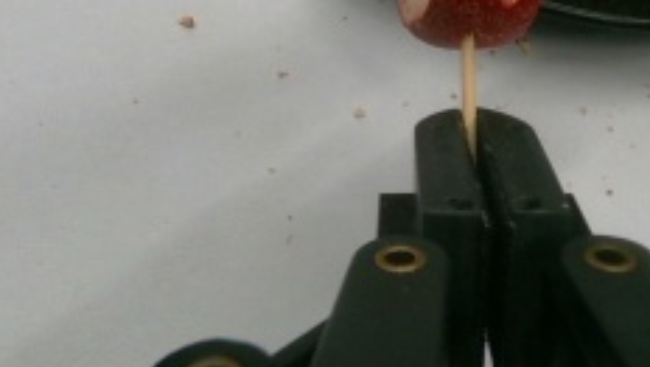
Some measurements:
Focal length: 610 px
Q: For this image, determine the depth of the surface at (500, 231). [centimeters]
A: 7.8 centimeters
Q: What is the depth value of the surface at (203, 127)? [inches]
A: 6.1 inches
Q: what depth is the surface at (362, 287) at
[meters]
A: 0.068 meters
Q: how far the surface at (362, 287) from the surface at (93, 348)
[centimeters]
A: 7.9 centimeters
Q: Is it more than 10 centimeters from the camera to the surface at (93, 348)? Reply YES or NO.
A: YES
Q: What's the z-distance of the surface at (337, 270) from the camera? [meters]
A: 0.136 meters
